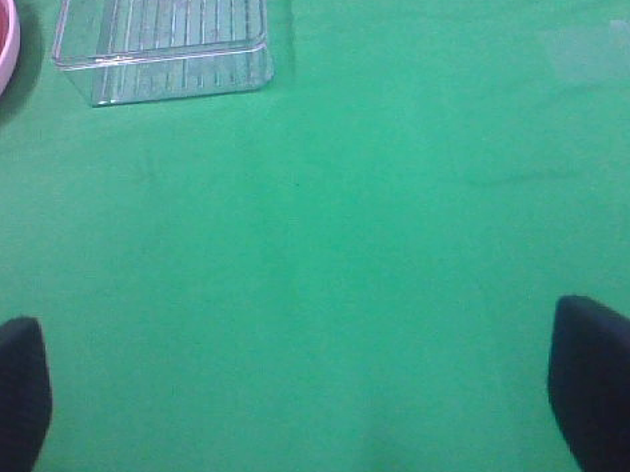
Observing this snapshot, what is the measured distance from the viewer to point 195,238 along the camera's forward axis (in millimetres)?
378

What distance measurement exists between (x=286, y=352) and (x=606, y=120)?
232 millimetres

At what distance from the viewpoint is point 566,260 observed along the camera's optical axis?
1.176 feet

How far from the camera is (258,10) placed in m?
0.448

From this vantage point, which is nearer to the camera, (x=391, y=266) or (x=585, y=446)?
(x=585, y=446)

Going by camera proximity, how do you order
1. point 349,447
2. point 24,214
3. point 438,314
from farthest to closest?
point 24,214
point 438,314
point 349,447

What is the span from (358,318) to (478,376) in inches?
2.51

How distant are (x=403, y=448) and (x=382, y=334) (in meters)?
0.055

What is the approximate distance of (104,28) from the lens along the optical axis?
46.5 cm

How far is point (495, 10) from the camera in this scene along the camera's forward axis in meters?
0.447

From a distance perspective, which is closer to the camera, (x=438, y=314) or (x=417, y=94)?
(x=438, y=314)

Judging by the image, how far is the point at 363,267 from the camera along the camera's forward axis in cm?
36.3

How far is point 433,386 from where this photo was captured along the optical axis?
0.332 m

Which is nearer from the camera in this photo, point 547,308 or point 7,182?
point 547,308

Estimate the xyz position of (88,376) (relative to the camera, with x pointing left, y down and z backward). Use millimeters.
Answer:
(115, 71, -345)

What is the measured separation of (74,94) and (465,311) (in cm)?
28.6

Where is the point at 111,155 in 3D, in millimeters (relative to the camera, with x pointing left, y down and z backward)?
(127, -50, -409)

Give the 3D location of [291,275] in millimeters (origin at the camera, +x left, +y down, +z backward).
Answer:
(13, 21, -363)

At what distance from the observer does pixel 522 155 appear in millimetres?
390

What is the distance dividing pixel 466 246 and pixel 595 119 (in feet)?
0.385

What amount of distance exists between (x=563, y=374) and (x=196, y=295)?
0.866ft

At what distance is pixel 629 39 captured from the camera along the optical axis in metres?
0.427

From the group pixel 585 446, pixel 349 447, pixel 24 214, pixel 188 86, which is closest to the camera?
pixel 585 446
